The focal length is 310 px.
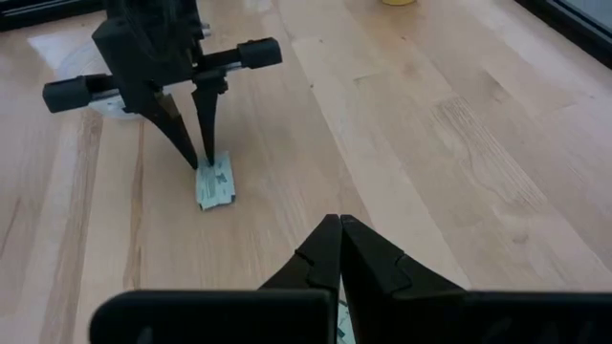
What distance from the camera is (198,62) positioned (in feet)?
0.805

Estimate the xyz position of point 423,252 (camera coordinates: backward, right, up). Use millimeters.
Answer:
(-227, 85, -58)

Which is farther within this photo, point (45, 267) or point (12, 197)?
point (12, 197)

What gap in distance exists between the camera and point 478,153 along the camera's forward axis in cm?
27.1

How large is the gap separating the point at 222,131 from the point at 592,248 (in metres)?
0.320

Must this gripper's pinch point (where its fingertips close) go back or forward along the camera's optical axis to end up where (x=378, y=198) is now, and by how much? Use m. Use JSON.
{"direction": "forward", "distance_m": 0.147}

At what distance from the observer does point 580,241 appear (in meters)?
0.221

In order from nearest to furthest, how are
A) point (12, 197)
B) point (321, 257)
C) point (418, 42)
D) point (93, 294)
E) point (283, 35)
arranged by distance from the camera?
1. point (321, 257)
2. point (93, 294)
3. point (12, 197)
4. point (418, 42)
5. point (283, 35)

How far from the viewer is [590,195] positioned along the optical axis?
24.0 centimetres

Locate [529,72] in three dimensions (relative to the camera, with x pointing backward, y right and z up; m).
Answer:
(-0.323, 0.234, 0.107)

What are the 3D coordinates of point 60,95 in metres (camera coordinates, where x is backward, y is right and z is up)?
(-0.229, -0.184, 0.059)

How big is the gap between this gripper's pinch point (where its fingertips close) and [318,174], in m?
0.166

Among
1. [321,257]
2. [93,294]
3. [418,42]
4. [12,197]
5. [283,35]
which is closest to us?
[321,257]

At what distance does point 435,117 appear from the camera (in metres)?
0.299

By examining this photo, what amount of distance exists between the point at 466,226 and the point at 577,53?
259 millimetres

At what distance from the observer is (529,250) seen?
0.726ft

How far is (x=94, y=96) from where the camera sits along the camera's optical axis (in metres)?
0.237

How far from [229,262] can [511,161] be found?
0.820 feet

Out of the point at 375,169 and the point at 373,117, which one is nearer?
the point at 375,169

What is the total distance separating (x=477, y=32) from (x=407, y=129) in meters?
0.183

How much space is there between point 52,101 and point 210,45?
0.218 metres

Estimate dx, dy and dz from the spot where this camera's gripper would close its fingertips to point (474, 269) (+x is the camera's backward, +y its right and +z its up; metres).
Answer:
(-0.108, 0.108, -0.050)

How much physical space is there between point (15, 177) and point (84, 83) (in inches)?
6.17

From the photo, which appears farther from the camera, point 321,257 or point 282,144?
point 282,144

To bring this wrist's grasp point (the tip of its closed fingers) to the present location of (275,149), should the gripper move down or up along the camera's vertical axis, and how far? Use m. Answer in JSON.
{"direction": "up", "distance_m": 0.041}

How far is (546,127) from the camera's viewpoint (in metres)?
0.280

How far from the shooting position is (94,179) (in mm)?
293
